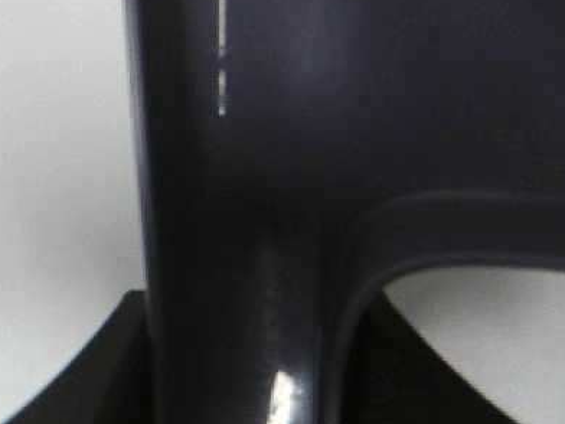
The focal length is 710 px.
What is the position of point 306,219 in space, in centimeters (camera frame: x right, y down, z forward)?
(0.5, 0.1, 13.7)

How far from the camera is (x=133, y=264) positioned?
13.8 centimetres

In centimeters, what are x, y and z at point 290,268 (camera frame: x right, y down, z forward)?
(0.2, 1.1, 14.0)

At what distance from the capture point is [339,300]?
0.135 meters

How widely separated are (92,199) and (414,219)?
6.1 cm

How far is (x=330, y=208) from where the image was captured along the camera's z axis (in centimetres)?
13.7

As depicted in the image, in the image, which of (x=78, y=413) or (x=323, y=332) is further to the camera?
(x=323, y=332)

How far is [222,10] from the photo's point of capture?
0.126m

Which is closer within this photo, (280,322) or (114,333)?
(114,333)

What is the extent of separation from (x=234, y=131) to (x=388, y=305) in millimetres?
44

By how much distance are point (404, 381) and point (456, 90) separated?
2.35 inches

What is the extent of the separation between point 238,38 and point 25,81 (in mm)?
39

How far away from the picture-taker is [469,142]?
0.434ft

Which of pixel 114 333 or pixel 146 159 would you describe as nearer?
pixel 114 333

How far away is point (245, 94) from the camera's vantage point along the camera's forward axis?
13.0 centimetres

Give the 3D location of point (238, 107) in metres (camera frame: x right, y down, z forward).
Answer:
(-0.008, -0.019, 0.131)

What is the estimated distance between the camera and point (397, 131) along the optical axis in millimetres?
132

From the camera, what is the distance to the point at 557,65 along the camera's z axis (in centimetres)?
12.8

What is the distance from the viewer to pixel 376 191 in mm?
136

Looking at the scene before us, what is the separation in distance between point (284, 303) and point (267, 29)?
53mm

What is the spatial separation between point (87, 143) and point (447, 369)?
74 millimetres
